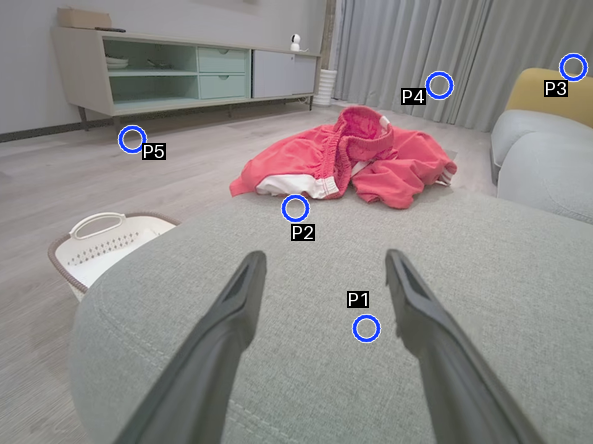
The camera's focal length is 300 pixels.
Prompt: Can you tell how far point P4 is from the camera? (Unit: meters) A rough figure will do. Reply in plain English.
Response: Estimated at 3.3 m.

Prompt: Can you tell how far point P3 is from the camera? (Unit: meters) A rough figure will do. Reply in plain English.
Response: It's about 2.6 m away.

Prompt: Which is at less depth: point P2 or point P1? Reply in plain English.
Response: Point P1 is the nearer one.

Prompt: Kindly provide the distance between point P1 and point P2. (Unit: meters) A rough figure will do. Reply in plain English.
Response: Close to 0.2 m.

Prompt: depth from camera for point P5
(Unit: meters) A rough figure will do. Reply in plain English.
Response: Maybe 1.8 m.

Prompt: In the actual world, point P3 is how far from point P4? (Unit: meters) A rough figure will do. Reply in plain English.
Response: Around 1.3 m, point to point.

